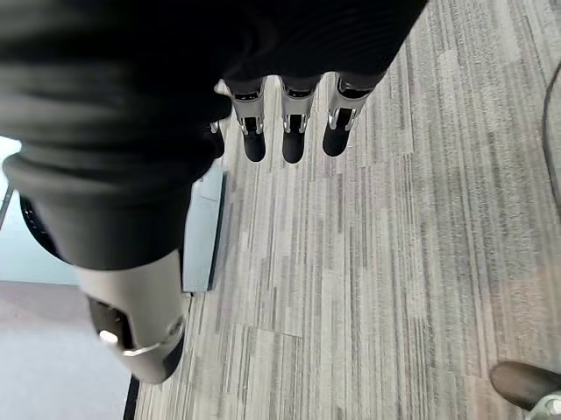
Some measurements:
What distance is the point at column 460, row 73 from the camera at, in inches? 26.3 in
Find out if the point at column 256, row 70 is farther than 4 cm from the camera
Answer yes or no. Yes
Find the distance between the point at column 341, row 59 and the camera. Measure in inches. 3.2 in
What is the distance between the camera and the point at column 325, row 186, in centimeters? 87.1 cm
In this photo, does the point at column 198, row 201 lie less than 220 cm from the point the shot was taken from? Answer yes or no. Yes
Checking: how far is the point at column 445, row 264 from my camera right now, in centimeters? 60.0 cm
